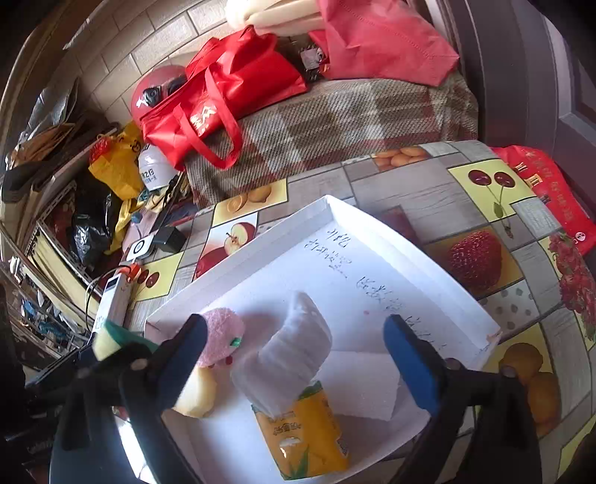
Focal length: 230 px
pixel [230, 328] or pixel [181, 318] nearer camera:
Pixel [230, 328]
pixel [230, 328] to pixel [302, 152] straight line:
41.8 cm
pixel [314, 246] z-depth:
28.9 cm
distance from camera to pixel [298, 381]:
13.4 cm
